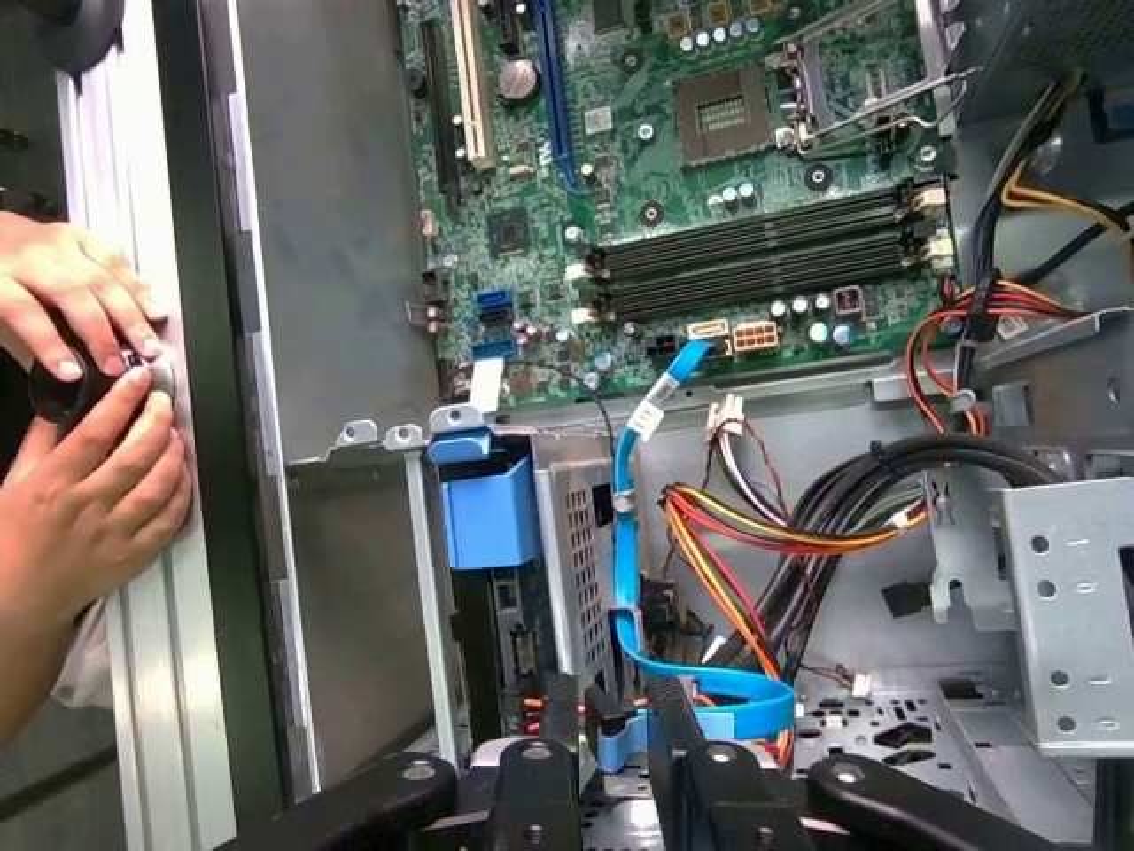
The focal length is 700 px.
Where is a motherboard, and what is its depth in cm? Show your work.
Position in the image: (656, 176)
Opposite edges: (420, 204), (946, 186)
Size in the image = sqrt((946 - 420)^2 + (204 - 186)^2) = 526 px
True size: about 24.5 cm
Depth = focal length * true size / size in the image = 700 * 24.5 / 526 = 32.6 cm
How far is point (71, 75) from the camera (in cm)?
46.6
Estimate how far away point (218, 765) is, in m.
0.426
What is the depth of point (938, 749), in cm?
25.2
